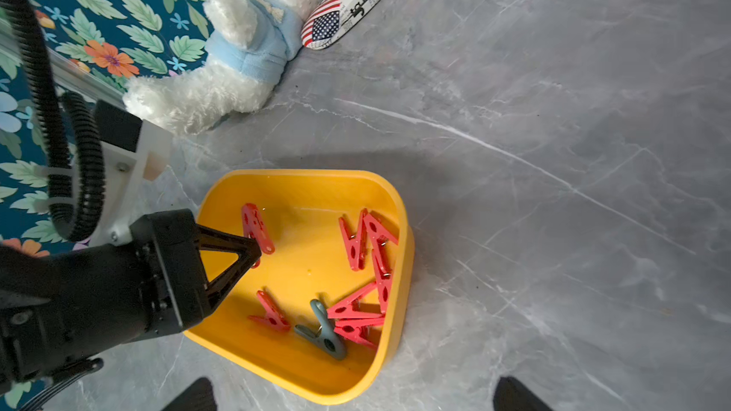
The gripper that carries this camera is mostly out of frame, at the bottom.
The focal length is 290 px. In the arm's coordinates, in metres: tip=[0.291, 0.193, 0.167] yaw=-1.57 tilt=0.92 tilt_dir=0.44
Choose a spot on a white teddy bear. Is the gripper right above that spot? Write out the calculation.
White teddy bear: at (259, 12)
Spot straight below the gripper: (445, 363)
Error right in the image ≈ -0.149 m
Error up in the image ≈ 0.335 m
Image right, in the arm's axes = (cos(yaw), sin(yaw)) = (cos(-1.57), sin(-1.57)) = (0.001, -1.000)
Image up, in the arm's axes = (-sin(yaw), cos(yaw)) = (1.000, 0.001)
Move = error right × image right + error up × image up = -0.149 × (0.001, -1.000) + 0.335 × (1.000, 0.001) = (0.335, 0.149) m
Target = tip + move = (0.291, 0.193) + (0.335, 0.149) = (0.626, 0.342) m
Length of the move = √(0.335² + 0.149²) = 0.367 m
Lined up (within 0.02 m)? 0.367 ≥ 0.02, so no
